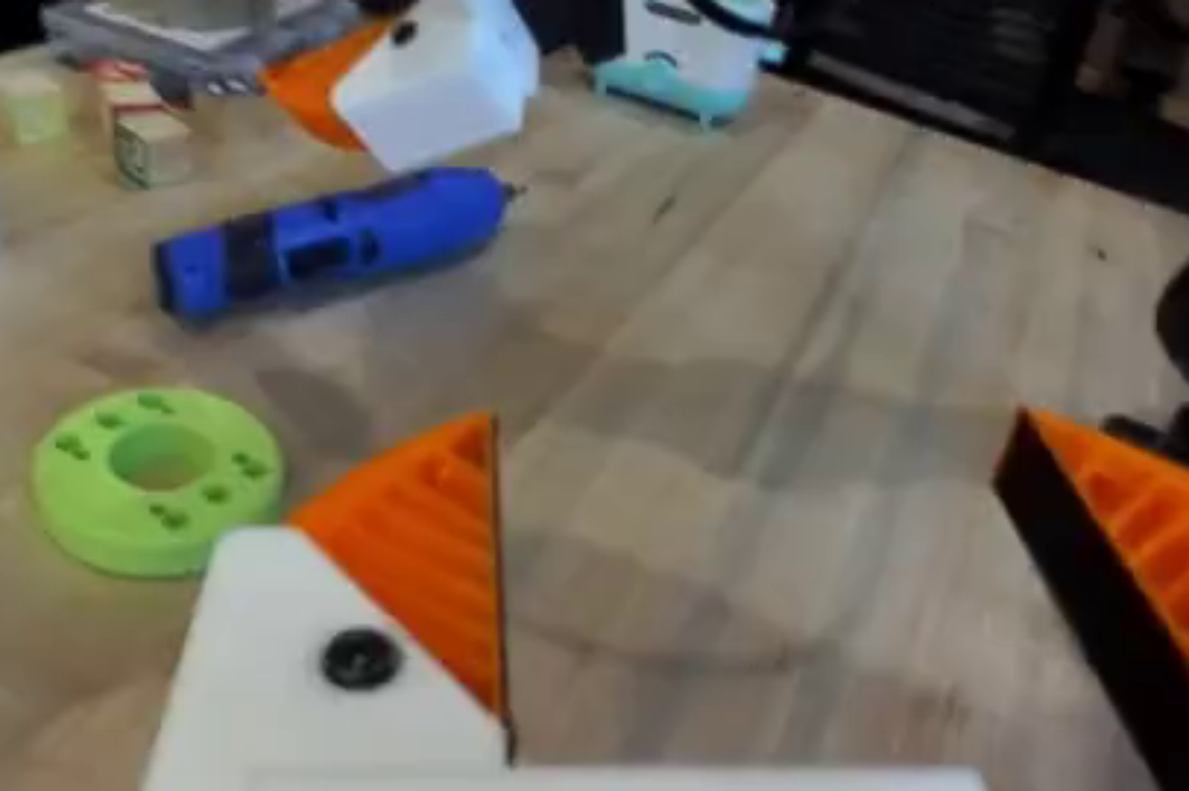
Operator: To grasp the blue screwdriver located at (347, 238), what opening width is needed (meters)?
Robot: The breadth of the blue screwdriver located at (347, 238) is about 0.043 m.
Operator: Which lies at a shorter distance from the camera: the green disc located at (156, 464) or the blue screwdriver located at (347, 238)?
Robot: Of the blue screwdriver located at (347, 238) and the green disc located at (156, 464), the one nearer the lens is the green disc.
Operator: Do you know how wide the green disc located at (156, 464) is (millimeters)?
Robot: To fit around the green disc located at (156, 464), the fingers should spread 86 mm.
